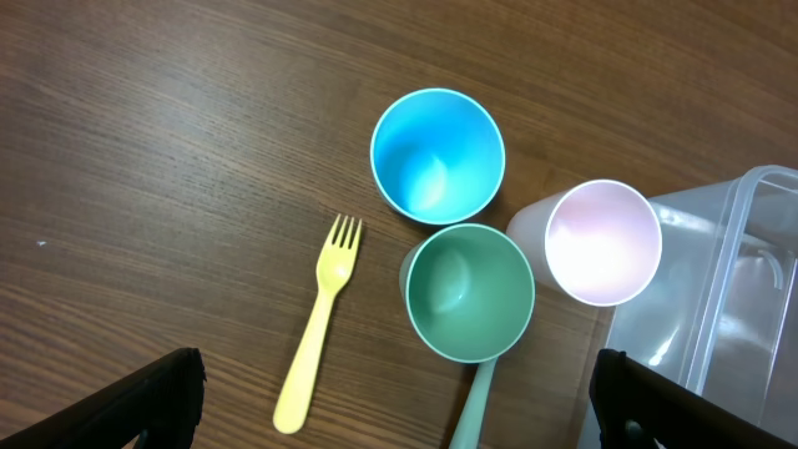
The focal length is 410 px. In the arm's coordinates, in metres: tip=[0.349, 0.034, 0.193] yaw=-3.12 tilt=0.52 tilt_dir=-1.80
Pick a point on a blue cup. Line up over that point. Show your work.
Blue cup: at (437, 139)
Going straight down, the gripper lands at: (358, 283)
Gap right in the image ≈ 0.052 m
Gap up in the image ≈ 0.104 m
Image right, in the arm's axes = (cos(yaw), sin(yaw)) = (cos(-3.12), sin(-3.12)) = (-1.000, -0.022)
Image up, in the arm's axes = (-sin(yaw), cos(yaw)) = (0.022, -1.000)
Move = gap right * image right + gap up * image up = 0.052 * (-1.000, -0.022) + 0.104 * (0.022, -1.000) = (-0.050, -0.105) m
Target = tip + move = (0.349, 0.034) + (-0.050, -0.105) = (0.299, -0.071) m
Distance to move = sqrt((-0.050)^2 + (-0.105)^2) = 0.116 m
Lined up already (within 0.02 m)? 0.116 >= 0.02, so no
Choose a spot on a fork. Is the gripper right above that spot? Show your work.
Fork: at (339, 251)
Going straight down, the gripper lands at: (358, 283)
Gap right in the image ≈ -0.014 m
Gap up in the image ≈ 0.023 m
Image right, in the arm's axes = (cos(yaw), sin(yaw)) = (cos(-3.12), sin(-3.12)) = (-1.000, -0.022)
Image up, in the arm's axes = (-sin(yaw), cos(yaw)) = (0.022, -1.000)
Move = gap right * image right + gap up * image up = -0.014 * (-1.000, -0.022) + 0.023 * (0.022, -1.000) = (0.015, -0.023) m
Target = tip + move = (0.349, 0.034) + (0.015, -0.023) = (0.364, 0.011) m
Distance to move = sqrt(0.015^2 + (-0.023)^2) = 0.027 m
Lined up (within 0.02 m)? 0.027 >= 0.02, so no
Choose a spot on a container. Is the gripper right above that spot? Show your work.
Container: at (707, 326)
Going straight down, the gripper lands at: (358, 283)
Gap right in the image ≈ 0.202 m
Gap up in the image ≈ -0.017 m
Image right, in the arm's axes = (cos(yaw), sin(yaw)) = (cos(-3.12), sin(-3.12)) = (-1.000, -0.022)
Image up, in the arm's axes = (-sin(yaw), cos(yaw)) = (0.022, -1.000)
Move = gap right * image right + gap up * image up = 0.202 * (-1.000, -0.022) + (-0.017) * (0.022, -1.000) = (-0.202, 0.013) m
Target = tip + move = (0.349, 0.034) + (-0.202, 0.013) = (0.147, 0.047) m
Distance to move = sqrt((-0.202)^2 + 0.013^2) = 0.202 m
Lined up (within 0.02 m)? 0.202 >= 0.02, so no
